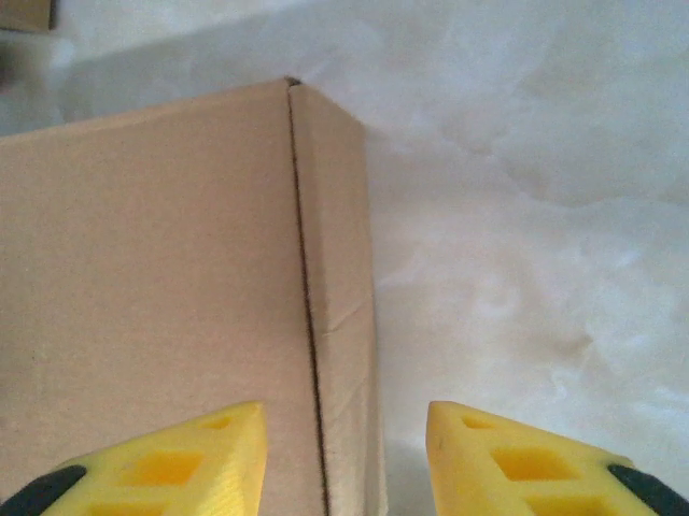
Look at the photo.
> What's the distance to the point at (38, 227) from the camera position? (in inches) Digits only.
5.5
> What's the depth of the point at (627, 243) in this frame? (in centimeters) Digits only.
13.1
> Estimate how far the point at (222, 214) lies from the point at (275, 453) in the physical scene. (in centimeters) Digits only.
6.9
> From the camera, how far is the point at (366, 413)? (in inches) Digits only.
5.6
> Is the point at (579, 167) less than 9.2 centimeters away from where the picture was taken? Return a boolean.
false
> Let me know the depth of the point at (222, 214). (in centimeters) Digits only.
11.4
